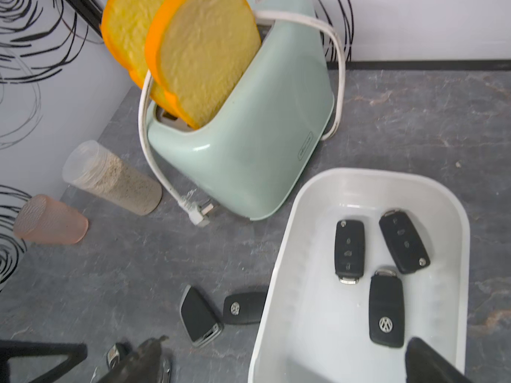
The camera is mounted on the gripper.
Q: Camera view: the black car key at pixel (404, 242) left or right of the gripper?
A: right
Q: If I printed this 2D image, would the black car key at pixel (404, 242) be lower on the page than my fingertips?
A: no
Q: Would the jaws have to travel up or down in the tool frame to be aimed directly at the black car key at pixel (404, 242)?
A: down
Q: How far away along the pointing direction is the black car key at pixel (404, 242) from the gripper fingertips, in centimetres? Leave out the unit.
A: 16.3
